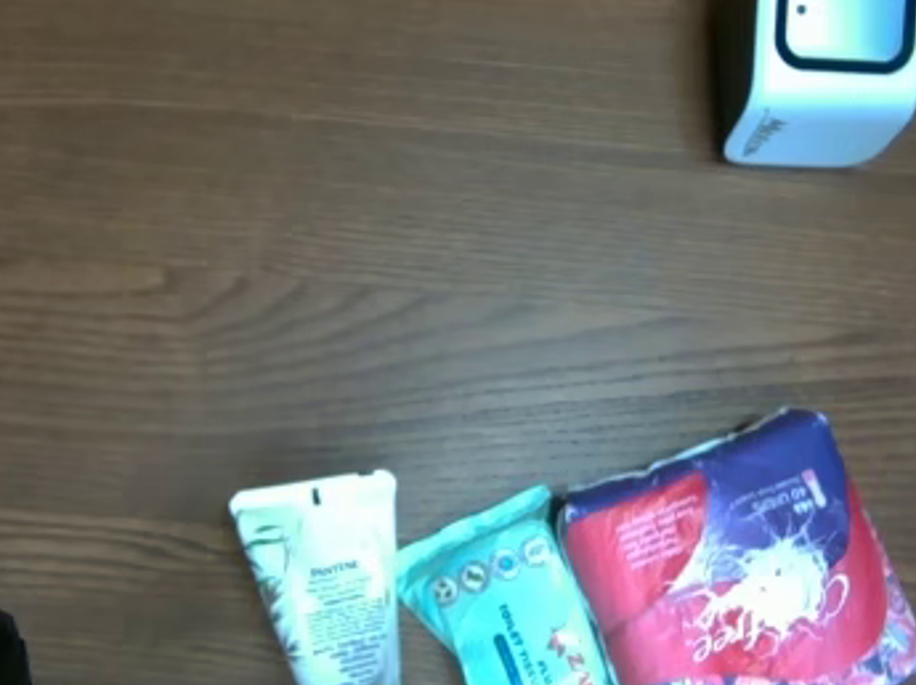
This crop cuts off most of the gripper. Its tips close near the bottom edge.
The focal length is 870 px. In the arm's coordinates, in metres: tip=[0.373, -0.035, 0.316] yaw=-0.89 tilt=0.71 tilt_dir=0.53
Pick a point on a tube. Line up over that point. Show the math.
Tube: at (317, 527)
Where the gripper would land: (379, 589)
Error right in the picture ≈ -0.028 m
Error up in the picture ≈ 0.027 m
Picture right, in the arm's axes = (cos(yaw), sin(yaw)) = (cos(-0.89), sin(-0.89)) = (0.629, -0.777)
Picture up, in the arm's axes = (-sin(yaw), cos(yaw)) = (0.777, 0.629)
Move = error right × picture right + error up × picture up = -0.028 × (0.629, -0.777) + 0.027 × (0.777, 0.629) = (0.003, 0.039) m
New position = tip + move = (0.373, -0.035) + (0.003, 0.039) = (0.376, 0.004) m
Distance to move = √(0.003² + 0.039²) = 0.039 m
Lined up to begin with (within 0.02 m)? 0.039 ≥ 0.02, so no
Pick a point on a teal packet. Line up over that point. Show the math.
Teal packet: at (489, 588)
Where the gripper would land: (379, 589)
Error right in the picture ≈ 0.050 m
Error up in the picture ≈ 0.001 m
Picture right, in the arm's axes = (cos(yaw), sin(yaw)) = (cos(-0.89), sin(-0.89)) = (0.629, -0.777)
Picture up, in the arm's axes = (-sin(yaw), cos(yaw)) = (0.777, 0.629)
Move = error right × picture right + error up × picture up = 0.050 × (0.629, -0.777) + 0.001 × (0.777, 0.629) = (0.032, -0.038) m
New position = tip + move = (0.373, -0.035) + (0.032, -0.038) = (0.405, -0.073) m
Distance to move = √(0.032² + (-0.038)²) = 0.050 m
Lined up to begin with (within 0.02 m)? 0.050 ≥ 0.02, so no
